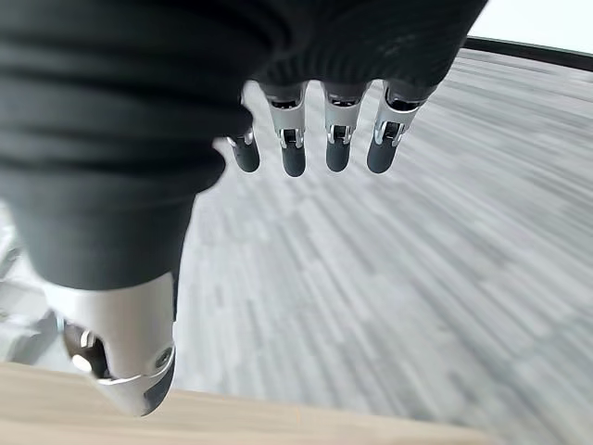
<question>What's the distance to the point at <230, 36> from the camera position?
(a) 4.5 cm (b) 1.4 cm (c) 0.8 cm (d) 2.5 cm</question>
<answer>a</answer>
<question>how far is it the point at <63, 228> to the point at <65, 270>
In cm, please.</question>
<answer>1.0 cm</answer>
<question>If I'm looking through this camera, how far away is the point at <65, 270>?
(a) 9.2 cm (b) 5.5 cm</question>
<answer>b</answer>
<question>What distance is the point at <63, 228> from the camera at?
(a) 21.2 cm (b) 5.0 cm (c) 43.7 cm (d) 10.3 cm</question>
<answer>b</answer>
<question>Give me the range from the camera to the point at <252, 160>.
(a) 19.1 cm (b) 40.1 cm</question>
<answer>a</answer>
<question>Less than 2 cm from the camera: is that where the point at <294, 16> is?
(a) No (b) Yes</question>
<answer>a</answer>
